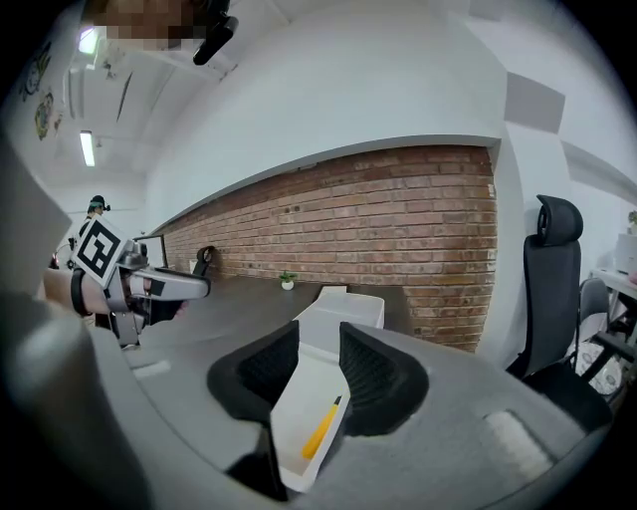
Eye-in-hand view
Does point <286, 150> fall at a range of less than 40 centimeters from the camera? Answer yes or no.
no
How far back from the lens is point <330, 232>?
79.0 centimeters
What's the distance from my viewpoint to point <349, 329>?
9.3 centimeters
Which has the larger distance to the camera, point <322, 339> or point <375, 225>?
point <375, 225>
Going by depth from the camera, is point <284, 321> the nearer one relative to point <374, 287>? Answer yes or no.
yes
